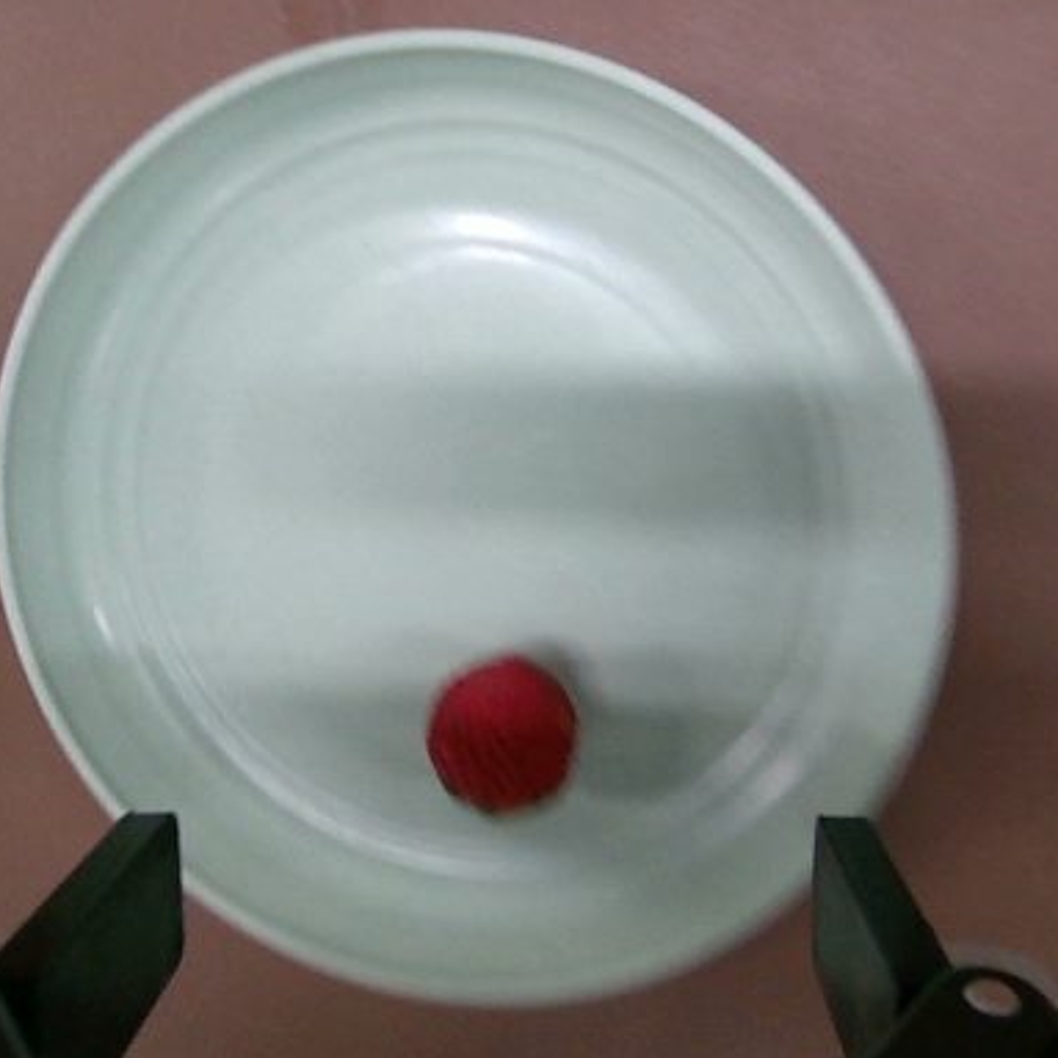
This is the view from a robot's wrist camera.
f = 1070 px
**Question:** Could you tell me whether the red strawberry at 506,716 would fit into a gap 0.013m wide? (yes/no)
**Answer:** no

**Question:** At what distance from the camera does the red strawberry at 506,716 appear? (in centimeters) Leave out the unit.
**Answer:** 22.1

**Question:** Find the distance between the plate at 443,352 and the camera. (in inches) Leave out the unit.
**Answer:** 8.9

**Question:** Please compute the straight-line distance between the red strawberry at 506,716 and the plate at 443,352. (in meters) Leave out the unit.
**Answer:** 0.077

